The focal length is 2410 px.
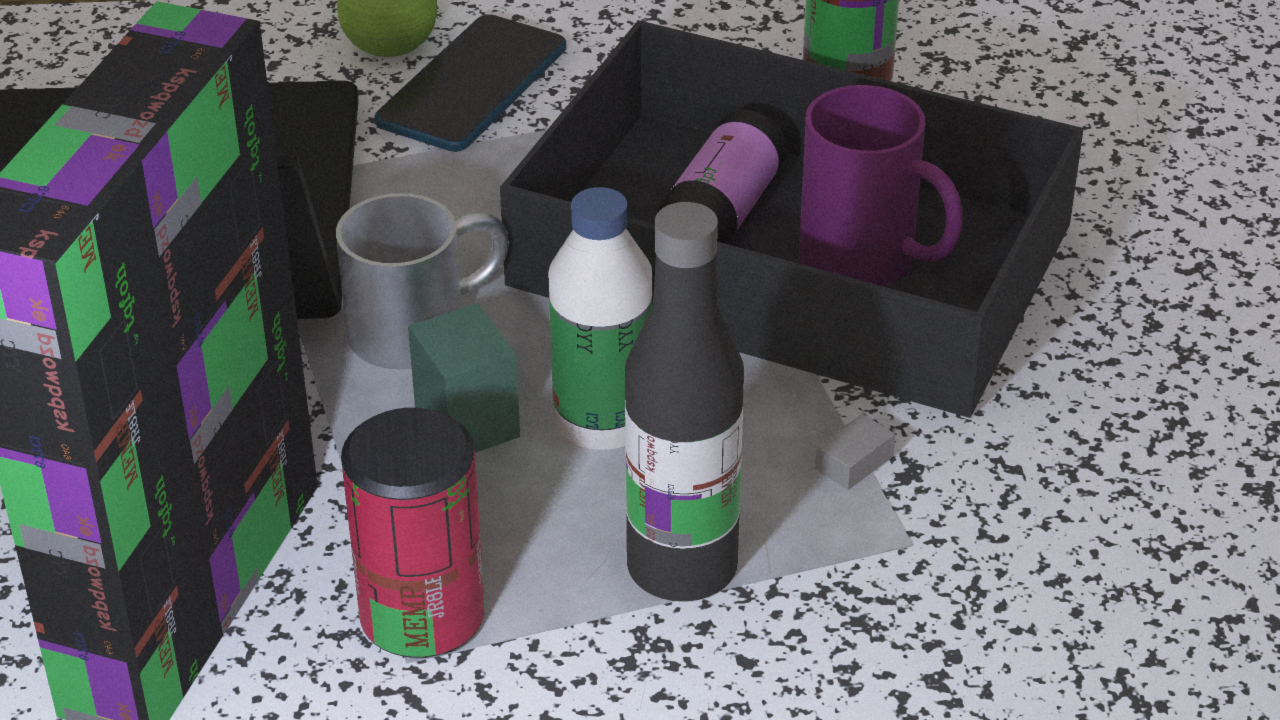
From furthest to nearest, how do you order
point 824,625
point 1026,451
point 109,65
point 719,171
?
point 719,171, point 1026,451, point 824,625, point 109,65

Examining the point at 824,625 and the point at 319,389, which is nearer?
the point at 824,625

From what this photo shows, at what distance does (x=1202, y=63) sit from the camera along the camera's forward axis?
1668 millimetres

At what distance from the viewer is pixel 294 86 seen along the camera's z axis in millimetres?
1627

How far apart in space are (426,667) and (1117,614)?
36.4 centimetres

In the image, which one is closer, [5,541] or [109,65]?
[109,65]

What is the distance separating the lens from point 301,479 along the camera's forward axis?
4.337 ft

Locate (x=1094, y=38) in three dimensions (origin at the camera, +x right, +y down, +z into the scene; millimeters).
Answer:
(319, -226, 1692)

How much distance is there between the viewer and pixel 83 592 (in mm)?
1146

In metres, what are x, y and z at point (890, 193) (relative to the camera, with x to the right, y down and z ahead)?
(0.149, -0.099, 1.429)

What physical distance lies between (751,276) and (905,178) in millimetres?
116

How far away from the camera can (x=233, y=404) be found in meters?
1.213

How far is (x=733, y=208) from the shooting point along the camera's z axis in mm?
1479

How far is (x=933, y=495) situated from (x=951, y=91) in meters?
0.400

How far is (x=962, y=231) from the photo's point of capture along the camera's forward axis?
1.518m

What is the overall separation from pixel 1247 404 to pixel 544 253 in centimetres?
42.3

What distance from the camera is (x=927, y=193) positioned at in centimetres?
154.8
